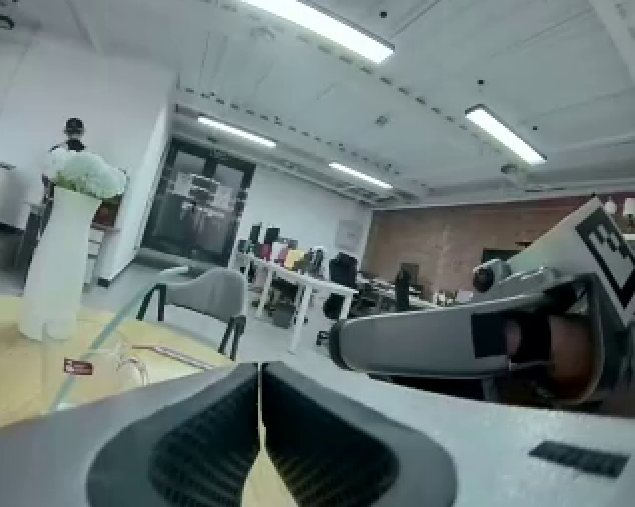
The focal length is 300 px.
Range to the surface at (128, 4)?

Around 197.6 centimeters

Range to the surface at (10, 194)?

Around 225.6 centimeters

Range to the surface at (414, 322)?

Around 13.9 centimeters

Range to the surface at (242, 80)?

Around 335.9 centimeters

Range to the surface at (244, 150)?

Around 456.7 centimeters

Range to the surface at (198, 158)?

Around 448.7 centimeters

